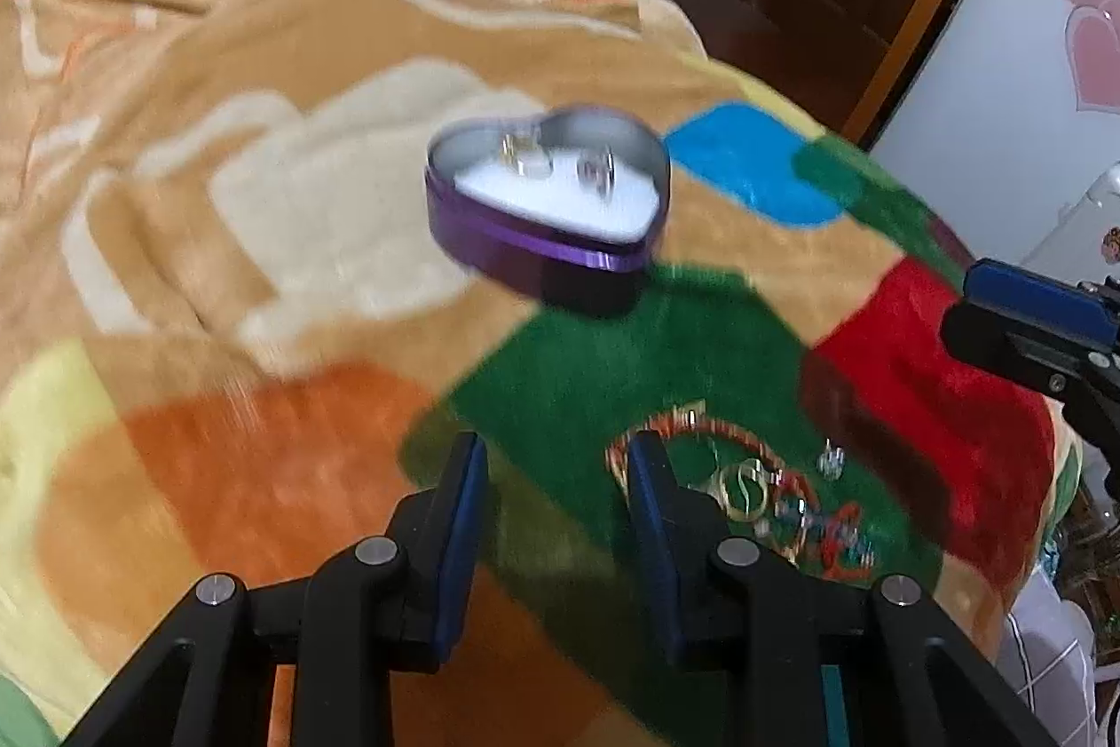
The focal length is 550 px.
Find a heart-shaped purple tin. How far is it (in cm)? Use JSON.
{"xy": [560, 266], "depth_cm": 18.9}
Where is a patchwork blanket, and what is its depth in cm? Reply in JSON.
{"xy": [205, 334], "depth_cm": 15.7}
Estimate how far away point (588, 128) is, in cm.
23.8
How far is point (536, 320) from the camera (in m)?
0.20
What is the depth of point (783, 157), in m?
0.29
